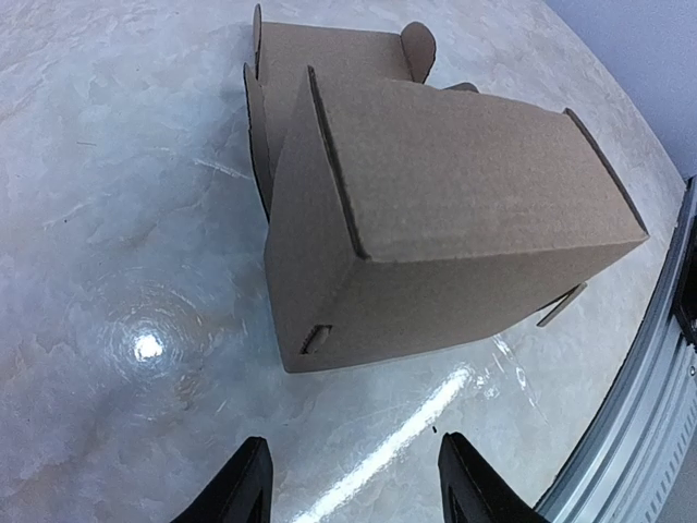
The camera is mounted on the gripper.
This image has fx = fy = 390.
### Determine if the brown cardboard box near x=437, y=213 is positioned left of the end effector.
no

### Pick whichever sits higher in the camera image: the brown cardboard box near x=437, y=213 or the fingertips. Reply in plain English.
The brown cardboard box near x=437, y=213 is higher in the camera image.

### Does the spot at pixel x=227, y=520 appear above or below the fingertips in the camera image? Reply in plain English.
The spot at pixel x=227, y=520 appears below the fingertips in the camera image.

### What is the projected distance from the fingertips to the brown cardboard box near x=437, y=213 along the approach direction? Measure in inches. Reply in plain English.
Looking down the gripper's axis, the fingertips are behind the brown cardboard box near x=437, y=213 by 0.7 inches.

